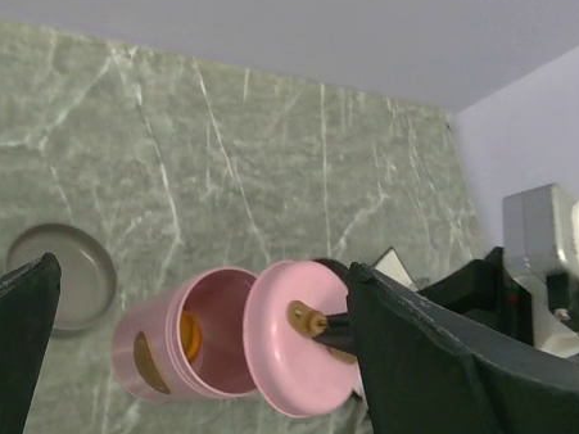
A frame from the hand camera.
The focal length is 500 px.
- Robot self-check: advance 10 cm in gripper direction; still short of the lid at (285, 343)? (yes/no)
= No
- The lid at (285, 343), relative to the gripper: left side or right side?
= right
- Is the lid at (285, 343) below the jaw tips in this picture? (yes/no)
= Yes
